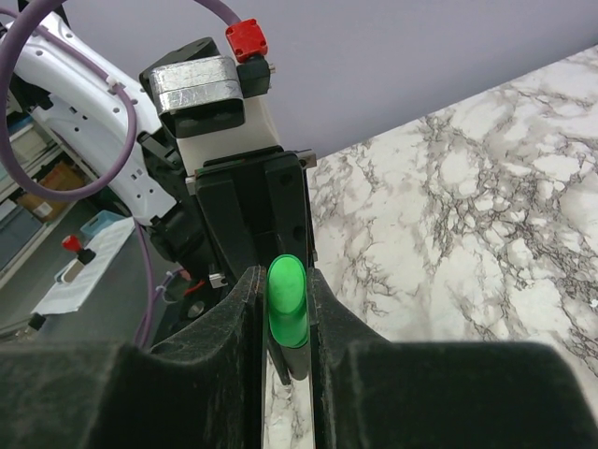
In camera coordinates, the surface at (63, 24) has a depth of 364 mm.
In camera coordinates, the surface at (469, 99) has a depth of 657 mm.
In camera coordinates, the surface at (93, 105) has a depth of 351 mm.
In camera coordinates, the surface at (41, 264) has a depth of 2046 mm.
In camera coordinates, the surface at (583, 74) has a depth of 556 mm.
